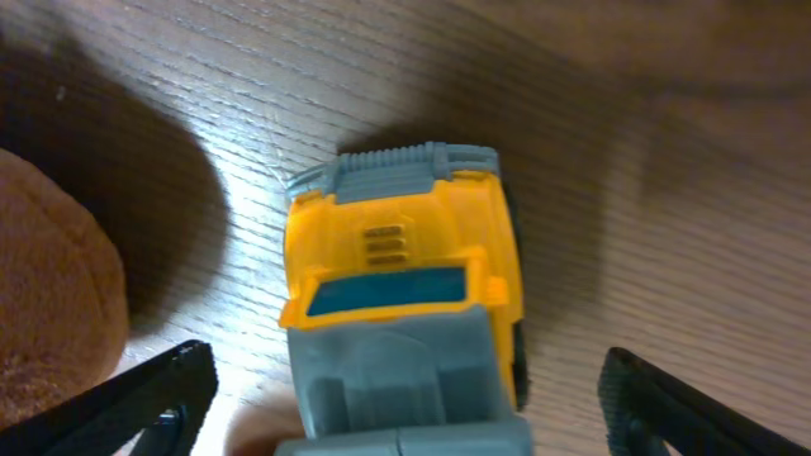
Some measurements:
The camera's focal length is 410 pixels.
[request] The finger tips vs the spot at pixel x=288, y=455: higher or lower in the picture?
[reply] higher
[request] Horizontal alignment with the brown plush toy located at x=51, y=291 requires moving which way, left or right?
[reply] left
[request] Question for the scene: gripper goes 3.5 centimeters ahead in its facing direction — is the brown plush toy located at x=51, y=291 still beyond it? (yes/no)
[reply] no
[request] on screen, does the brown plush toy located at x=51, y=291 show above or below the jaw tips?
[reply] above
